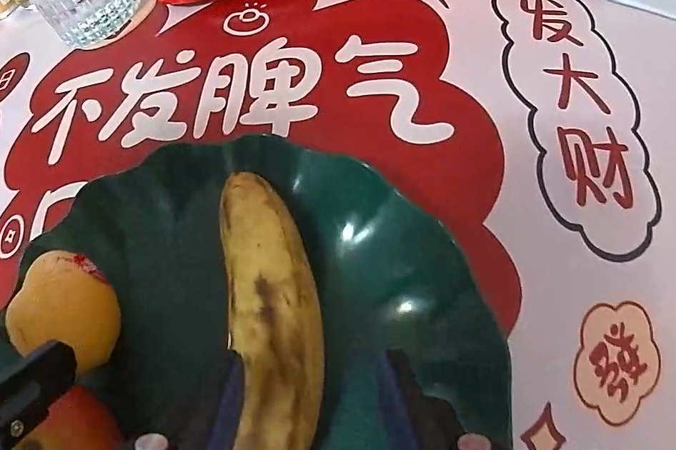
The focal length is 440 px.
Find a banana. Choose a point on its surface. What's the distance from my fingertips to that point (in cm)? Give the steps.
Where the fingertips would meet: pixel (314, 368), depth ≈ 12.9 cm
Banana: pixel (274, 309), depth ≈ 14.8 cm
Ahead = object depth - fingertip depth = 14.8 - 12.9 = 1.9 cm
Right of the fingertips ≈ -1.3 cm
Down from the fingertips ≈ -1.5 cm
Distance = sqrt(ahead^2 + right^2 + down^2) = sqrt(1.9^2 + (-1.3)^2 + (-1.5)^2) = 2.7 cm
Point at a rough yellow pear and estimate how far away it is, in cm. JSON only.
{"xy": [68, 303], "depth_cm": 15.4}
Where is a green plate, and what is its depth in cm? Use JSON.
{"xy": [394, 276], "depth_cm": 16.5}
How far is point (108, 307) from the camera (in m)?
0.17
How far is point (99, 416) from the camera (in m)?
0.15
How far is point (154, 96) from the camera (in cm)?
25.2
